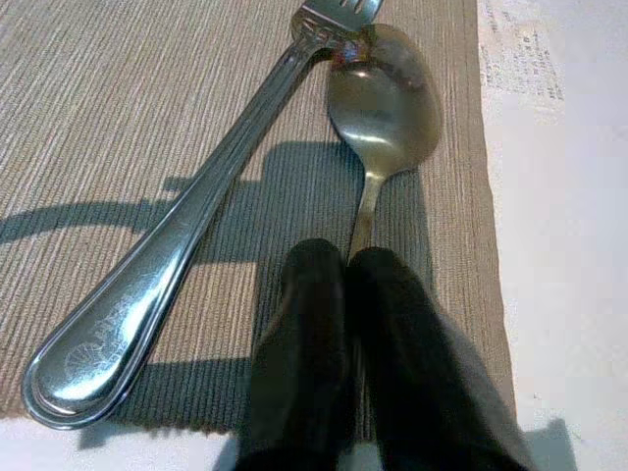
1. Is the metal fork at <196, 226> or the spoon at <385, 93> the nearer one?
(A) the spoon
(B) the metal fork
(B) the metal fork
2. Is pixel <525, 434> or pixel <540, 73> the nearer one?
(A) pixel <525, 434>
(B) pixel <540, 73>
(A) pixel <525, 434>
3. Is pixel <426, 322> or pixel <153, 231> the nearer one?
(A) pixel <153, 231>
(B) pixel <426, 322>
(B) pixel <426, 322>
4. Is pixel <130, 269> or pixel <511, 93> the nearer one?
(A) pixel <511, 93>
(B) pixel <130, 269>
(B) pixel <130, 269>
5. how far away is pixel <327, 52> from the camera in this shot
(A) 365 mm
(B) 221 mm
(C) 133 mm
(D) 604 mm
(C) 133 mm
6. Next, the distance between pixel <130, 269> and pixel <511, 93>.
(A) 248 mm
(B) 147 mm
(B) 147 mm
